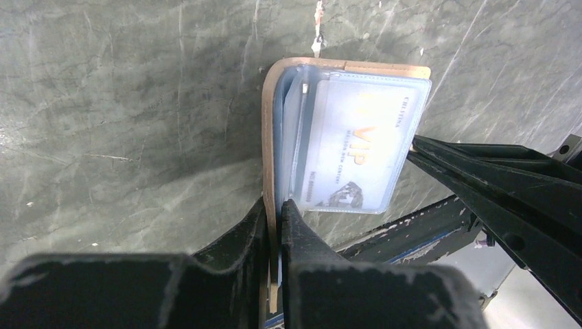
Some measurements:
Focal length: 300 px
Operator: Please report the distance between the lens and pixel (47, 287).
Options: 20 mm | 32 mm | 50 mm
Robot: 32 mm
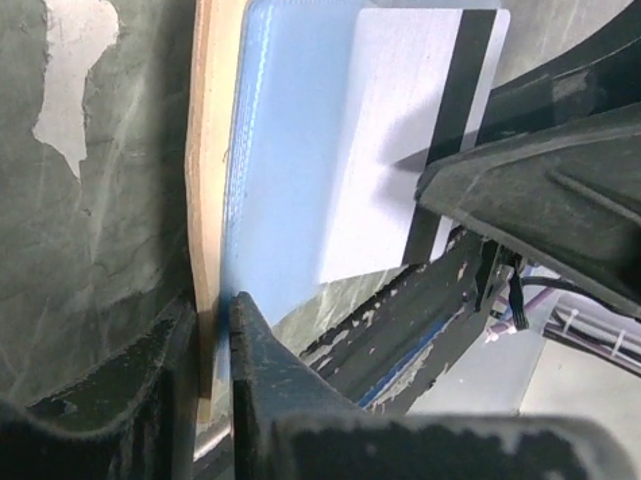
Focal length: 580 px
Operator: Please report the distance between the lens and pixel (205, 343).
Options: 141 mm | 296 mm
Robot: 141 mm
